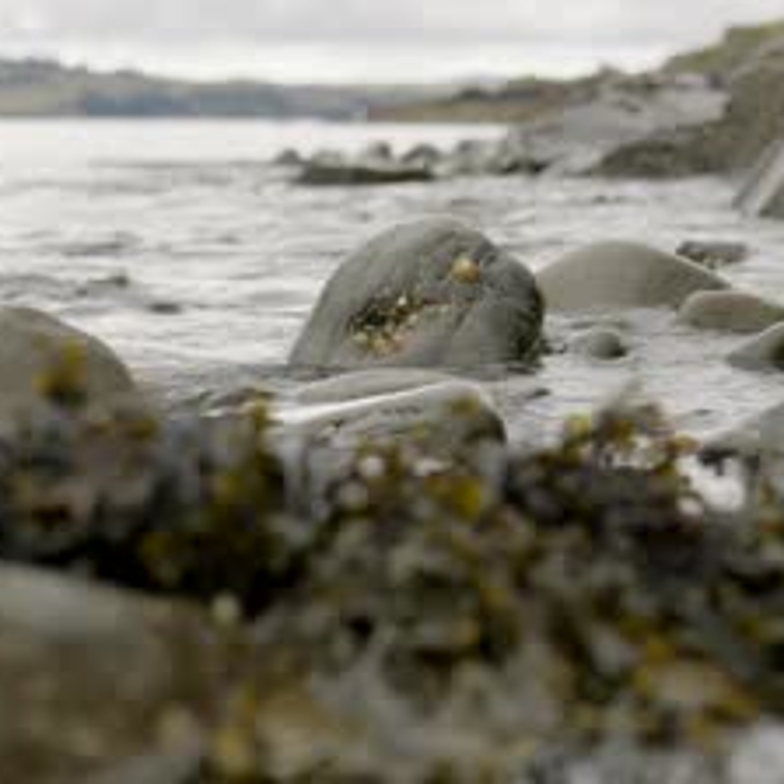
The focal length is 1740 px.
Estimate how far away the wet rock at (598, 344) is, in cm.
847.7
